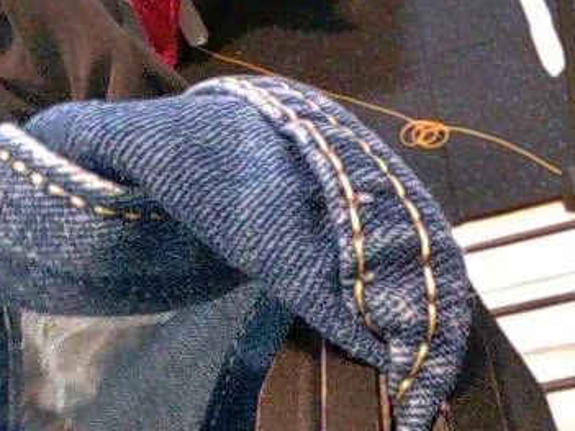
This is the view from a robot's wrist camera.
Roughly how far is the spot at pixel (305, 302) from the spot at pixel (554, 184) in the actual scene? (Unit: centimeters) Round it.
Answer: 108 centimetres.
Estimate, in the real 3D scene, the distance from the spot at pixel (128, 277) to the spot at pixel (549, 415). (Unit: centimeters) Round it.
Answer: 5 centimetres.
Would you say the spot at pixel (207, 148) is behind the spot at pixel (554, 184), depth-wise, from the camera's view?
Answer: No.
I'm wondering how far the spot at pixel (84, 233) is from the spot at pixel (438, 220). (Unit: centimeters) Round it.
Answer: 4 centimetres.
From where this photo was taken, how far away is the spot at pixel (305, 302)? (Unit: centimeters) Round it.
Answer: 7 centimetres.
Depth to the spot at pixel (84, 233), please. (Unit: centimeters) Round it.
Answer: 8 centimetres.
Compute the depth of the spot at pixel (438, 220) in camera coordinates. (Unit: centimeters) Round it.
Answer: 8 centimetres.
